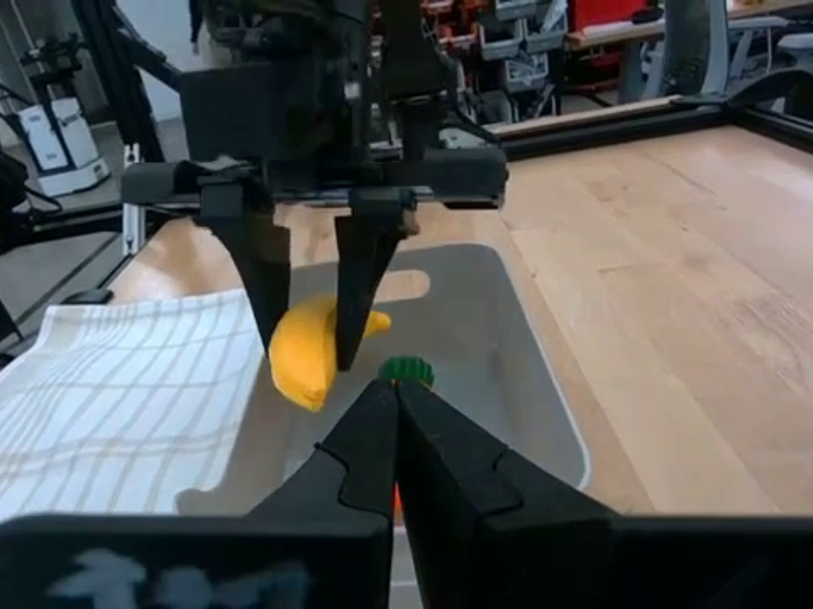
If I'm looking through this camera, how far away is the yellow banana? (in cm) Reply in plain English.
About 24.5 centimetres.
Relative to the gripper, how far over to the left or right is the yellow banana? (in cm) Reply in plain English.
From here, 2.6 centimetres left.
